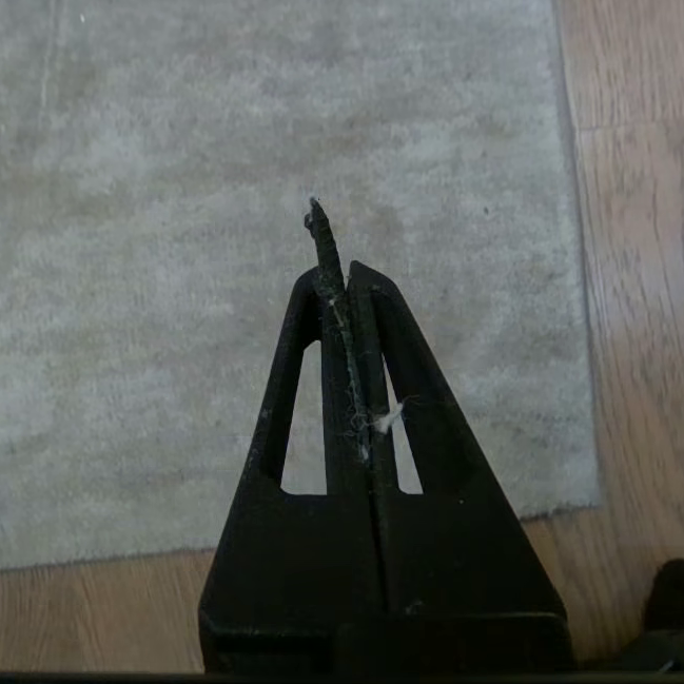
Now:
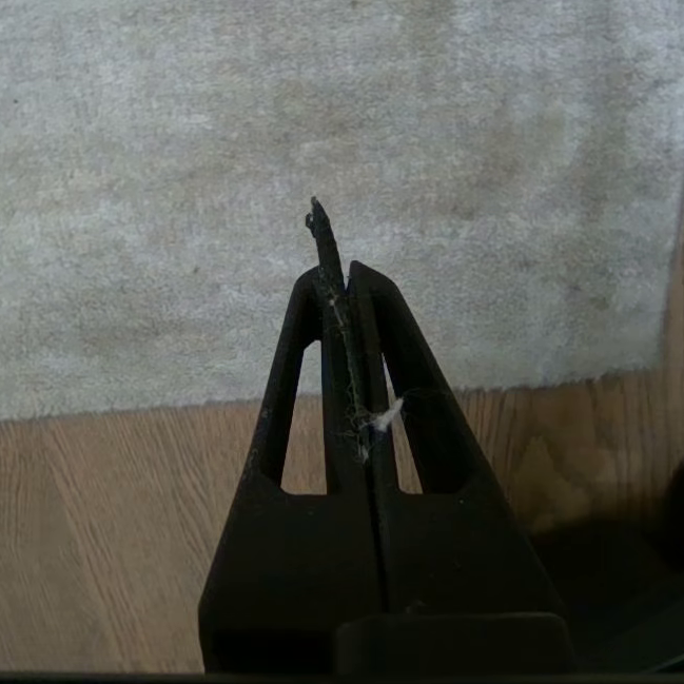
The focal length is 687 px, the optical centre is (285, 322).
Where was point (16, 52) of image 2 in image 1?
[97, 261]
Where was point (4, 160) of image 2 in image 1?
[77, 337]
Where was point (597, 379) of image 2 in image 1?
[552, 516]
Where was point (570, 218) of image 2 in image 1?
[505, 373]
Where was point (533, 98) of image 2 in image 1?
[466, 288]
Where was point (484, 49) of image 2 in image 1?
[426, 256]
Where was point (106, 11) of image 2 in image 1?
[164, 234]
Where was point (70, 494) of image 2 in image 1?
[89, 646]
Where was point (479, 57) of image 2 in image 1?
[423, 261]
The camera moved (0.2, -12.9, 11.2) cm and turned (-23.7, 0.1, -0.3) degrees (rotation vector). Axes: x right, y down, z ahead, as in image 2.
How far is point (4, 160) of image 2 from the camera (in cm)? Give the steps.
Match in image 1: (77, 337)
Lens distortion: small
Without the rotation = (77, 337) rotated by (23.7, -0.1, 0.3) degrees = (59, 37)
Shift in y = 37 - 160 = -123 px
Pixels from centre = 37 - 322 = -285 px
Depth = (focal length * move down - pixels from centre * move ahead) / shift = (687 * (-12.9) - (-285) * 11.2) / (-123) = (-8862.3 - (-3192)) / (-123) = -5670.3 / (-123) = 46.1 cm
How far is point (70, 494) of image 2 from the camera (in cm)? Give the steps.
Match in image 1: (89, 646)
Lens distortion: small
Without the rotation = (89, 646) rotated by (23.7, -0.1, 0.3) degrees = (106, 340)
Shift in y = 340 - 494 = -154 px
Pixels from centre = 340 - 322 = 18 px
Depth = (focal length * move down - pixels from centre * move ahead) / shift = (687 * (-12.9) - 18 * 11.2) / (-154) = (-8862.3 - 201.6) / (-154) = -9063.9 / (-154) = 58.9 cm
